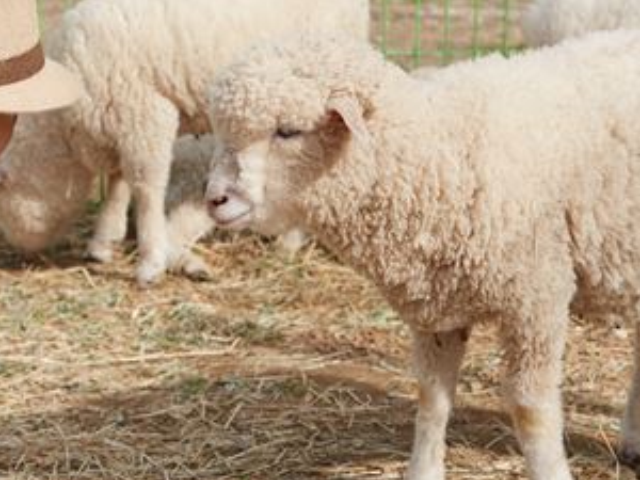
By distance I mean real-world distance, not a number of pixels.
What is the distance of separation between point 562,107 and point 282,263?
328 cm

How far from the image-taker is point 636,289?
4.10 meters

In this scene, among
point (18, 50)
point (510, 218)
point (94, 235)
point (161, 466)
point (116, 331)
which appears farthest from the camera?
point (94, 235)

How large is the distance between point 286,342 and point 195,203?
1446 millimetres

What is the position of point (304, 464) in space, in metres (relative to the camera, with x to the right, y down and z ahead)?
(-0.04, 0.62, 4.70)

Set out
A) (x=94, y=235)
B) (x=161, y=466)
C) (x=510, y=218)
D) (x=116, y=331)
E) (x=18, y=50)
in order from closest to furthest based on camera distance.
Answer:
(x=18, y=50)
(x=510, y=218)
(x=161, y=466)
(x=116, y=331)
(x=94, y=235)

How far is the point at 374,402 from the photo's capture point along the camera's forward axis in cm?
526

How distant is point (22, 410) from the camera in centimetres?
521

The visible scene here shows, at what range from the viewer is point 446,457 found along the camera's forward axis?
475 centimetres

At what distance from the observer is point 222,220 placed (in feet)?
12.3

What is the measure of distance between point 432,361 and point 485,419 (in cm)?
91

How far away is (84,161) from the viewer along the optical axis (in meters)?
7.10

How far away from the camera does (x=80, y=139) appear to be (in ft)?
23.1

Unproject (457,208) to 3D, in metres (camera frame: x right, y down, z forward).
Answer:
(0.30, -0.07, 3.84)

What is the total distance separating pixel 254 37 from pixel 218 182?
11.2 ft

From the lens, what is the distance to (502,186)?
3.86 metres

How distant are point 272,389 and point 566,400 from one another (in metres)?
0.91

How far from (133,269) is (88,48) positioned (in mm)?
963

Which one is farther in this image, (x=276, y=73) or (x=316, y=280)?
(x=316, y=280)

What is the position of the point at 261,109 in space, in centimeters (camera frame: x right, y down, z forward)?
(-13, -28, 368)

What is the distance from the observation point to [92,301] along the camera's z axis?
261 inches

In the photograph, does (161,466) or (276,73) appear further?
(161,466)

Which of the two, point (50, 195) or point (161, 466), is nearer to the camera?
point (161, 466)
